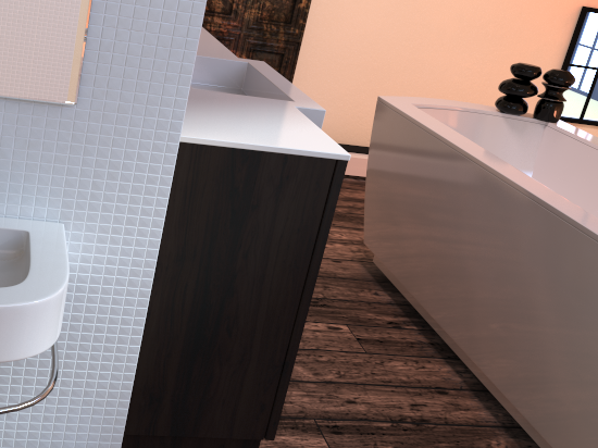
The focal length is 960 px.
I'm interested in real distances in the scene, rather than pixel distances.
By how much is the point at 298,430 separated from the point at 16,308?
149cm

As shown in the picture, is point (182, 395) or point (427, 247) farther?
point (427, 247)

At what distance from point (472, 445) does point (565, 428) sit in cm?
28

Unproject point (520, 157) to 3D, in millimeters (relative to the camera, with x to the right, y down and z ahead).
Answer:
(884, -268, 3976)

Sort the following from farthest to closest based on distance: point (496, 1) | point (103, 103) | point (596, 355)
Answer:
point (496, 1)
point (596, 355)
point (103, 103)

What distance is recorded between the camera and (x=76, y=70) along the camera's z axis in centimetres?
137

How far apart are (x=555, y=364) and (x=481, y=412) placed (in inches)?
15.7

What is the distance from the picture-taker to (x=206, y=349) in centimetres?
193

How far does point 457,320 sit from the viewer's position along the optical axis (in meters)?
3.07

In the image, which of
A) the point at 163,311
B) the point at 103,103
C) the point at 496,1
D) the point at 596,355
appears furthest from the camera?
the point at 496,1

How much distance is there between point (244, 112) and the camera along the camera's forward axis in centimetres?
203

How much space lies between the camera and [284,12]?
491 centimetres

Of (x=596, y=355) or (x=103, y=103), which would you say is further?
(x=596, y=355)

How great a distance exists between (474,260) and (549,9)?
2.84 m

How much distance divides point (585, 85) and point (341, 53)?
1453mm

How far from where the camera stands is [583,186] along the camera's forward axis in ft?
12.0

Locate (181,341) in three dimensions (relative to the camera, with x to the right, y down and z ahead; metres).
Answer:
(-0.24, 0.24, 1.91)

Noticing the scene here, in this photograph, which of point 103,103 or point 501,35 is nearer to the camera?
point 103,103

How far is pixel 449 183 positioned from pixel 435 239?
198mm

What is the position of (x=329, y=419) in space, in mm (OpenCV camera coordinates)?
(83, 532, 2639)

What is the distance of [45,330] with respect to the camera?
1219mm

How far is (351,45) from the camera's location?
5.14m

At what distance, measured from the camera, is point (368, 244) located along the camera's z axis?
3.82m
